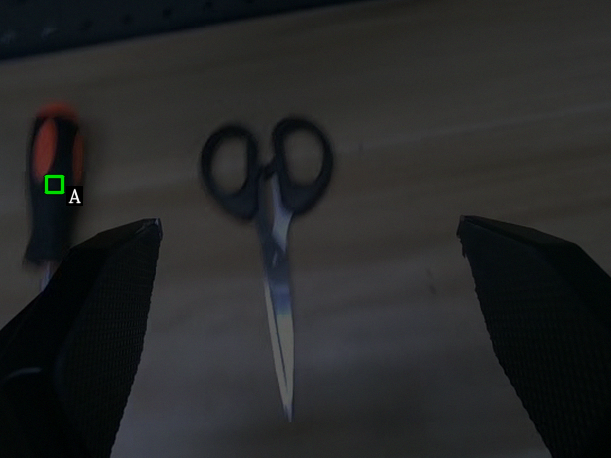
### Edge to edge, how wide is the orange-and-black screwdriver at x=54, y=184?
Around 2.6 cm across.

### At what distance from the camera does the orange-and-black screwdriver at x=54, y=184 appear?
It's about 22.0 cm away.

